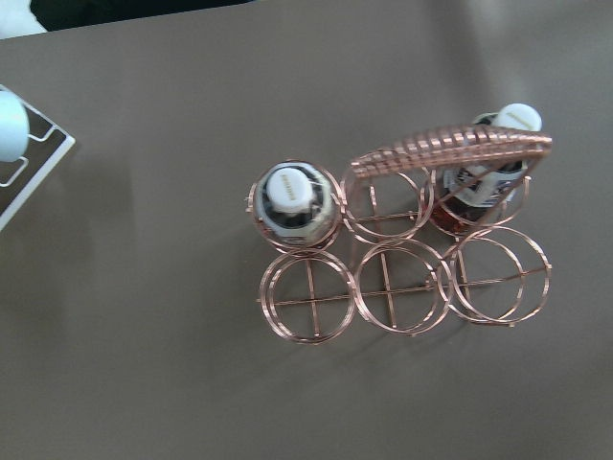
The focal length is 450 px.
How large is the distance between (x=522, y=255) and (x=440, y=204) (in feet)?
0.444

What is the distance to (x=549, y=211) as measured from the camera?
19.88 inches

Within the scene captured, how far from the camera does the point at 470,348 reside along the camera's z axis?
0.481 metres

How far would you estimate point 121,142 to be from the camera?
21.04 inches

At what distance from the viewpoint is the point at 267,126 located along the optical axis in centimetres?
53.3

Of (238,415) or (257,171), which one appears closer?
(238,415)

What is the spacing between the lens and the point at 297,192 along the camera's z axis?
374mm

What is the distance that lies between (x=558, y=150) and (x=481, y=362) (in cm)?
26.0

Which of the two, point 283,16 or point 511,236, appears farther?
point 283,16

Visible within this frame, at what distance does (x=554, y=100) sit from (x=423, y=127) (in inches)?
6.27

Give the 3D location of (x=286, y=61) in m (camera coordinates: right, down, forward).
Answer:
(-0.025, -0.210, 0.547)

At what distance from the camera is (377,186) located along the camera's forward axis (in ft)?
1.690

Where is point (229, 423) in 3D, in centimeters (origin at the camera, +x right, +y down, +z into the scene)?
(-8.2, 20.3, 47.4)

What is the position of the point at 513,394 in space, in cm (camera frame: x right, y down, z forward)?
(21.9, 17.1, 47.1)

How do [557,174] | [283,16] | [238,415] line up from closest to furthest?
[238,415]
[557,174]
[283,16]

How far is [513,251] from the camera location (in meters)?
0.498

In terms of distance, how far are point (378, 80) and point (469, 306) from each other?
0.285 metres

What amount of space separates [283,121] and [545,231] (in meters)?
0.327

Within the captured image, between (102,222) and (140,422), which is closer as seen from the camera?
(140,422)

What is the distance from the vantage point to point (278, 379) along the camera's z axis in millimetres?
481

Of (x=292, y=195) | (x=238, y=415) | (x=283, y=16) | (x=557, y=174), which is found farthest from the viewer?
(x=283, y=16)

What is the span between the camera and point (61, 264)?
1.673ft

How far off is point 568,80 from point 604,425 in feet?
1.279
